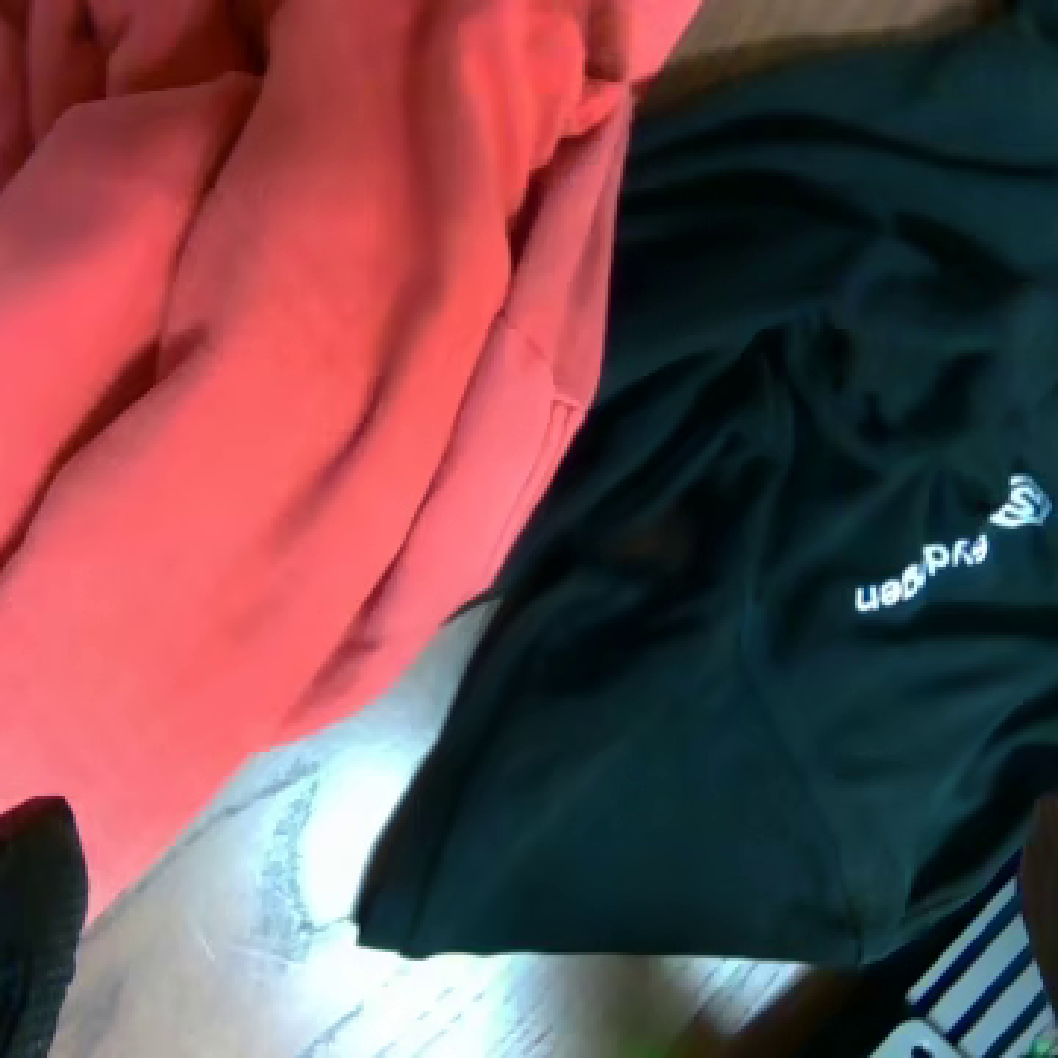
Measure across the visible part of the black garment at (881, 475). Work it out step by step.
Physical span ≈ 28.5 cm
Edge pixels: (808, 62), (957, 905)
Span in the image = sqrt((957 - 808)^2 + (905 - 62)^2) = 856 px
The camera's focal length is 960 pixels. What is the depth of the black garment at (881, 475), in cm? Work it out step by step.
Distance from the camera = focal length * physical span / span in the image = 960 * 28.5 / 856 = 32.0 cm
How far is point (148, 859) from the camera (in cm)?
27.0
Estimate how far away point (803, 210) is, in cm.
28.4
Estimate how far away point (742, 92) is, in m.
0.28
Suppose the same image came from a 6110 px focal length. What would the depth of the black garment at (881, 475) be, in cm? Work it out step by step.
Distance from the camera = focal length * physical span / span in the image = 6110 * 28.5 / 856 = 203.4 cm
